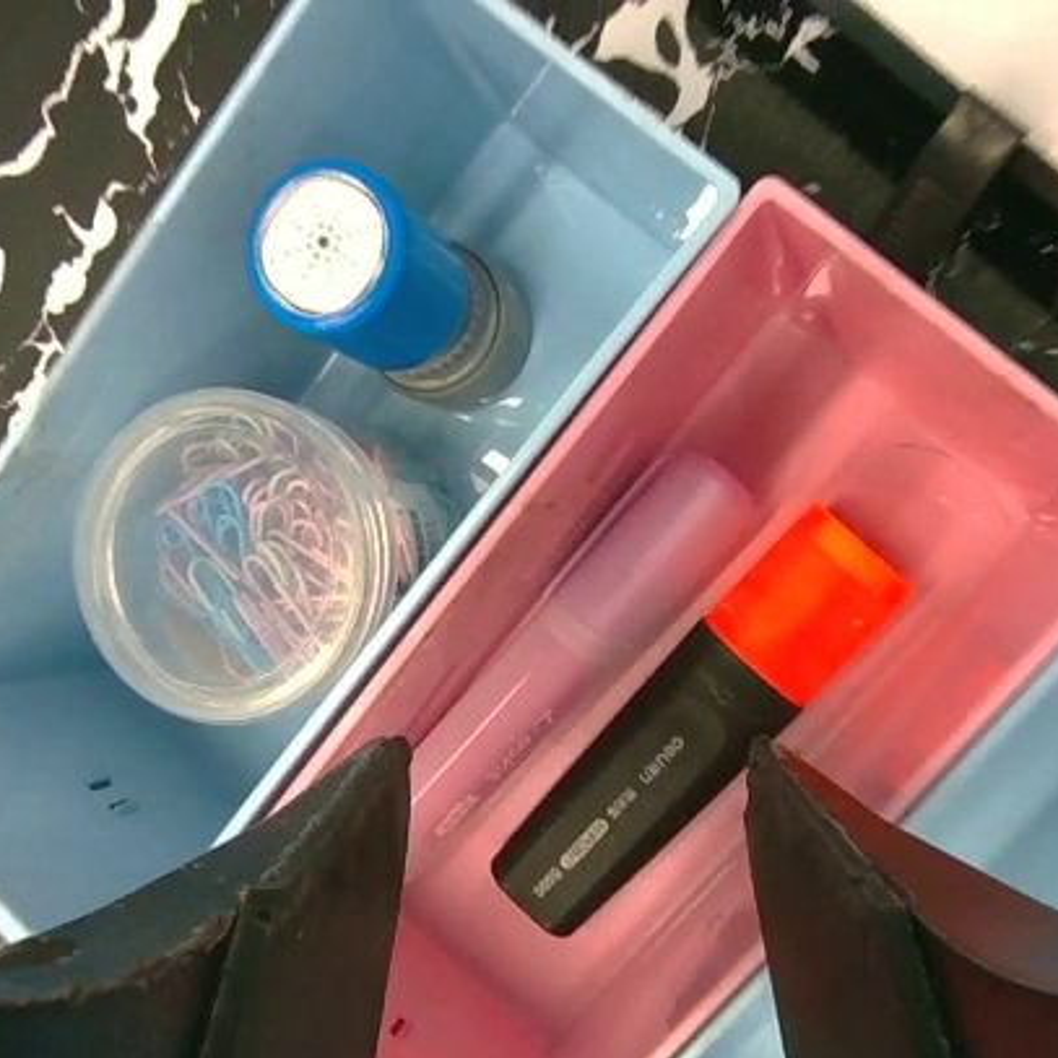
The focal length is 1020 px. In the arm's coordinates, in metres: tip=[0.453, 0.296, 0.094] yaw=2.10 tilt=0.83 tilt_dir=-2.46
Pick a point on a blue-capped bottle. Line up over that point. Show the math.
Blue-capped bottle: at (349, 266)
Going straight down, the gripper lands at: (625, 712)
Offset right in the picture ≈ -0.035 m
Offset up in the picture ≈ 0.076 m
Picture right, in the arm's axes = (cos(yaw), sin(yaw)) = (cos(2.10), sin(2.10)) = (-0.505, 0.863)
Picture up, in the arm's axes = (-sin(yaw), cos(yaw)) = (-0.863, -0.505)
Move = offset right × picture right + offset up × picture up = -0.035 × (-0.505, 0.863) + 0.076 × (-0.863, -0.505) = (-0.048, -0.069) m
Target = tip + move = (0.453, 0.296) + (-0.048, -0.069) = (0.405, 0.227) m
Length of the move = √((-0.048)² + (-0.069)²) = 0.084 m
Lined up before moving (within 0.02 m)? 0.084 ≥ 0.02, so no
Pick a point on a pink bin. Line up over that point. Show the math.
Pink bin: at (799, 365)
Going straight down, the gripper lands at: (625, 712)
Offset right in the picture ≈ 0.036 m
Offset up in the picture ≈ 0.071 m
Picture right, in the arm's axes = (cos(yaw), sin(yaw)) = (cos(2.10), sin(2.10)) = (-0.505, 0.863)
Picture up, in the arm's axes = (-sin(yaw), cos(yaw)) = (-0.863, -0.505)
Move = offset right × picture right + offset up × picture up = 0.036 × (-0.505, 0.863) + 0.071 × (-0.863, -0.505) = (-0.079, -0.005) m
Target = tip + move = (0.453, 0.296) + (-0.079, -0.005) = (0.374, 0.291) m
Length of the move = √((-0.079)² + (-0.005)²) = 0.079 m
Lined up before moving (within 0.02 m)? 0.079 ≥ 0.02, so no
